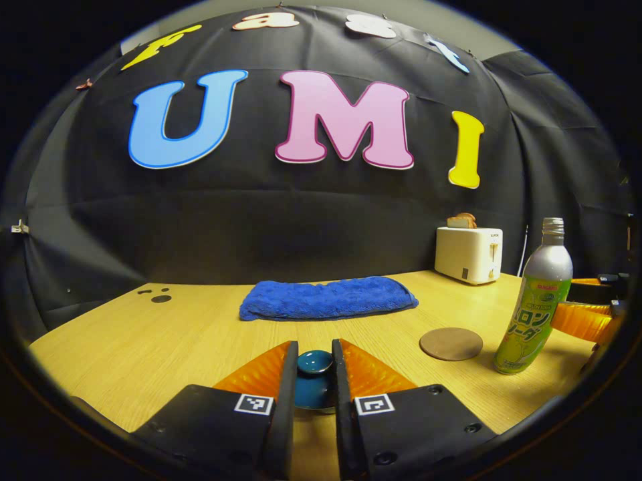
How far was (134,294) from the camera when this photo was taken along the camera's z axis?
0.395m

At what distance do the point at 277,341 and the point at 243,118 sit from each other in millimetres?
534

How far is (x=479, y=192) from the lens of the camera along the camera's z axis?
0.551m

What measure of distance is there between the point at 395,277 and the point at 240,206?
460mm

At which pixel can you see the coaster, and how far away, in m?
[451, 343], 0.220 m

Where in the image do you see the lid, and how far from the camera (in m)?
(314, 381), 0.099 m

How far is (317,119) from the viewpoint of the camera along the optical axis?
44.2 cm

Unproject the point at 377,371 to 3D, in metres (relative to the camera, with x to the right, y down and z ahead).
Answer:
(0.030, 0.076, 0.087)

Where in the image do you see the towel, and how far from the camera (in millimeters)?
[328,298], 376 millimeters

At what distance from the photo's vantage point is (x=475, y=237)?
0.443 meters

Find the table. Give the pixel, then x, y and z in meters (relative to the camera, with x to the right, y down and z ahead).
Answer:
(169, 341), at (-0.228, 0.170, 0.228)

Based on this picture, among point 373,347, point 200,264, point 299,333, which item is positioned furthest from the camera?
point 200,264

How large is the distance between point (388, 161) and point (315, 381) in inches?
21.10

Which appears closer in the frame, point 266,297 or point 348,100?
point 266,297

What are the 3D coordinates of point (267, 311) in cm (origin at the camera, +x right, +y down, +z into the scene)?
(-8.9, 13.6, 33.3)

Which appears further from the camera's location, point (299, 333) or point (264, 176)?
point (264, 176)

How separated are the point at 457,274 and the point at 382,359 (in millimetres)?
433

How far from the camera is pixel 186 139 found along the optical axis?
0.386 m

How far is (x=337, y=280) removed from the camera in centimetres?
55.8

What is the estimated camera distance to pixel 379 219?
536 mm

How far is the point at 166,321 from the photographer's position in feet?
0.943
